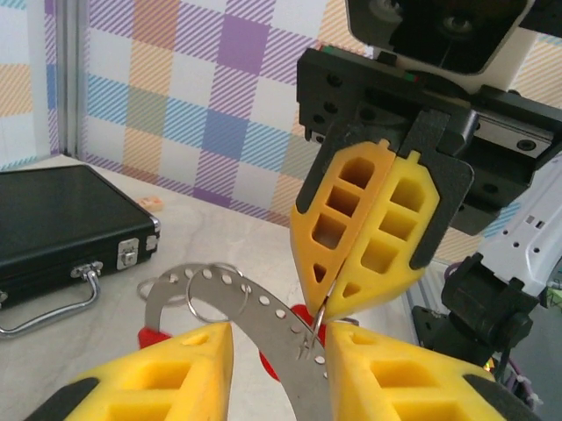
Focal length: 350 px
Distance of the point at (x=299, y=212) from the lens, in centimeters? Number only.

12.3

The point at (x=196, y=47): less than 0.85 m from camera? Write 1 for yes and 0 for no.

1

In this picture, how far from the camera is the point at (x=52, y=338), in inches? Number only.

13.3

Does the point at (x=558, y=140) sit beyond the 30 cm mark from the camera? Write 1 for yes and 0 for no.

0

